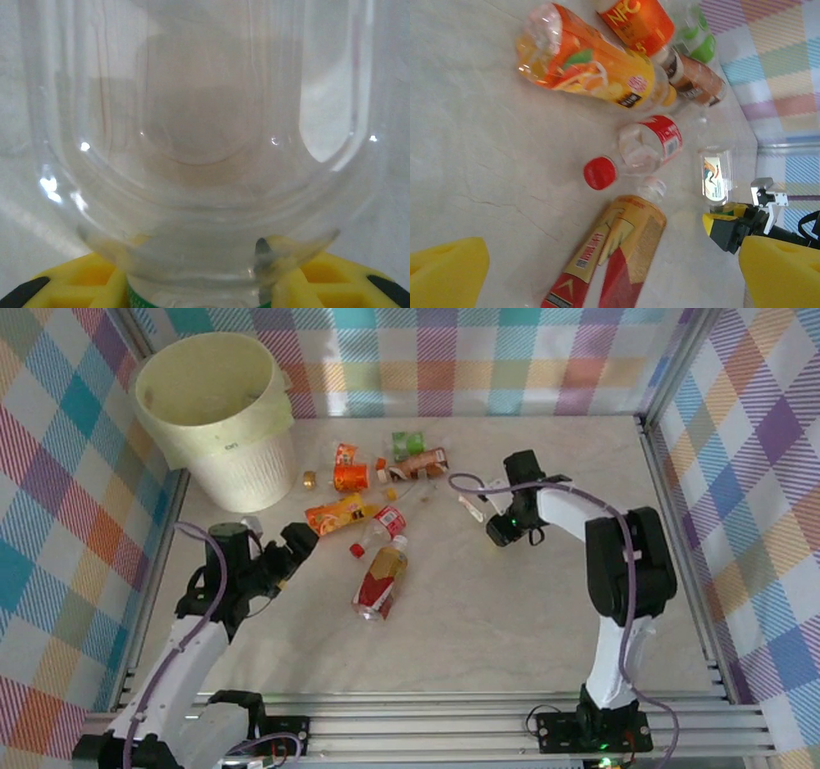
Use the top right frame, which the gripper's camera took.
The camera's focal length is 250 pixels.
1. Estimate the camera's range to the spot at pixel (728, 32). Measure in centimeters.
That's 53 cm.
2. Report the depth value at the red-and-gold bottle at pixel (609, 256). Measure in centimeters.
22 cm, roughly.
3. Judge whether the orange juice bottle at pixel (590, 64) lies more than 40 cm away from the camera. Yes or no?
No
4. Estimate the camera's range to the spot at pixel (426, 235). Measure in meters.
Approximately 0.17 m.
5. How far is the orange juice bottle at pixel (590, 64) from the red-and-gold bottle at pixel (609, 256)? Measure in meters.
I get 0.17 m.
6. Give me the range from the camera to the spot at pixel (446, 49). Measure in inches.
It's about 7 in away.
